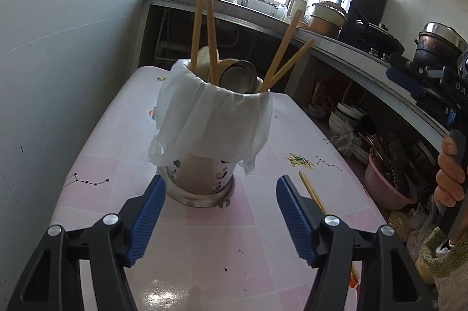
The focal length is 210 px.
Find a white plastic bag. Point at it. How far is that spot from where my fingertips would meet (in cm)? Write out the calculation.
Where the fingertips would meet: pixel (218, 183), depth ≈ 13.1 cm
White plastic bag: pixel (202, 119), depth ≈ 19.0 cm
Forward = object depth − fingertip depth = 19.0 − 13.1 = 5.9 cm
Right of the fingertips ≈ -1.5 cm
Down from the fingertips ≈ -4.4 cm
Distance = √(forward² + right² + down²) = √(5.9² + (-1.5)² + (-4.4)²) = 7.5 cm
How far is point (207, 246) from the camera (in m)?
0.22
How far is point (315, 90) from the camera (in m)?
1.10
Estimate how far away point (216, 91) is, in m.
0.18
